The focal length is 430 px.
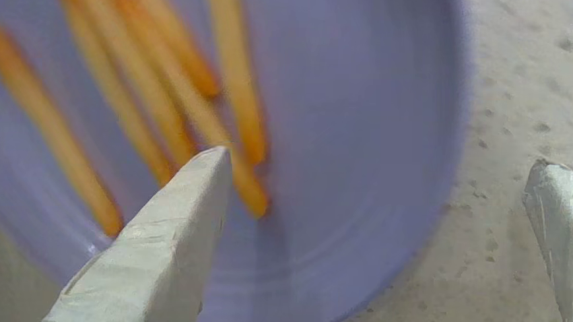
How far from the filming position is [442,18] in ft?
0.374

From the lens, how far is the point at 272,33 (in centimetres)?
14.5

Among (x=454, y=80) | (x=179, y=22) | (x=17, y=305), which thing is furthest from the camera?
(x=17, y=305)

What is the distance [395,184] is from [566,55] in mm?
63

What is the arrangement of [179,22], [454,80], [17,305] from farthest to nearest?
[17,305] → [179,22] → [454,80]

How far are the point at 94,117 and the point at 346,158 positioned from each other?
0.347ft

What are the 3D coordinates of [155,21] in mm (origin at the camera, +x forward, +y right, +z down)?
(158, -45, -48)

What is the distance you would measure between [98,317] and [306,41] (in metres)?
0.101

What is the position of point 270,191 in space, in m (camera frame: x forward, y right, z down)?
(0.164, -0.006, 0.012)

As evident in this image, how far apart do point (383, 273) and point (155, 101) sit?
10.1 cm

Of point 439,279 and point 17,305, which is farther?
point 17,305

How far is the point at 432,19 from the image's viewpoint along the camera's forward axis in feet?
0.383

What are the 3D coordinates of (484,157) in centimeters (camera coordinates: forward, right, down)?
(13.4, 6.5, -0.1)

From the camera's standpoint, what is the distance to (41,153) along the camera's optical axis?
0.194 m

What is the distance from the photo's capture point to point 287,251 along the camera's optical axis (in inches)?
6.47

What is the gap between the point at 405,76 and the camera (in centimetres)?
12.9

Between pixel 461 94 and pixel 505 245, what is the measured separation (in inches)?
2.45

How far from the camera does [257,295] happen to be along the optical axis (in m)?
0.168

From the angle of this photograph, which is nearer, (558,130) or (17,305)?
(558,130)

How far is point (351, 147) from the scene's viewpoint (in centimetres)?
14.6

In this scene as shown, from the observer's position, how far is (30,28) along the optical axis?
0.590 feet

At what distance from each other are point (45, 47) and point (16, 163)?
51 mm
